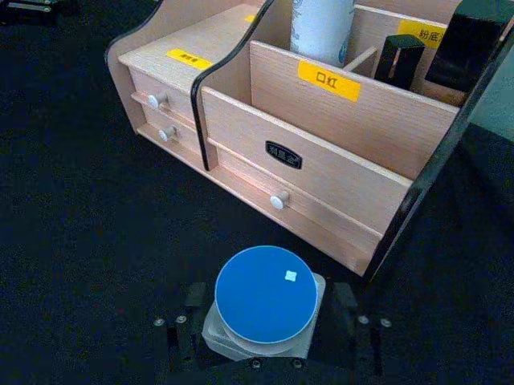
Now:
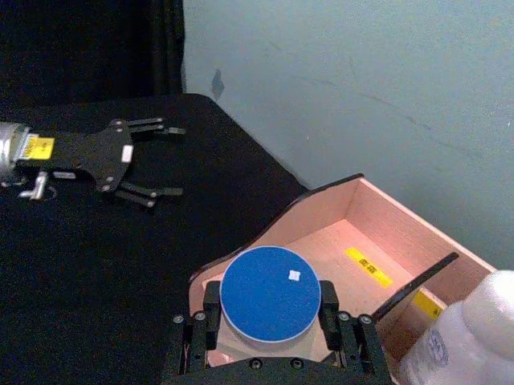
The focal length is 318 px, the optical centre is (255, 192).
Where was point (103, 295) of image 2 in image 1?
[43, 130]
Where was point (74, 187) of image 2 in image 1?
out of view
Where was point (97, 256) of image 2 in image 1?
[27, 109]
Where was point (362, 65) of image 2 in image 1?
out of view
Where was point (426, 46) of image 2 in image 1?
out of view
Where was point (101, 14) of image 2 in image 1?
out of view
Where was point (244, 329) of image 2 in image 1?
moved
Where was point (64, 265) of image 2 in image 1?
out of view
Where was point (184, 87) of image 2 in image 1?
out of view
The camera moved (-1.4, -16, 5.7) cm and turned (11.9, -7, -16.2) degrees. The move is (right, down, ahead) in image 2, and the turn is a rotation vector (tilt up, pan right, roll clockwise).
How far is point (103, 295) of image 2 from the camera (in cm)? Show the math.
Match in image 1: (43, 130)
Lens distortion: small
Without the rotation = (43, 130) rotated by (-11.9, 7, 16.2) degrees = (115, 152)
Disparity in y = 152 - 295 = -143 px
Pixels from centre = 152 - 192 = -40 px
Depth = (focal length × move down - pixels from centre × move ahead) / disparity = (318 × (-16) - (-40) × 5.7) / (-143) = (-5088 - (-228)) / (-143) = -4860 / (-143) = 34.0 cm
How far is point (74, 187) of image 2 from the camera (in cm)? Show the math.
Match in image 1: out of view, so can't triangulate
Depth ≈ 46.8 cm
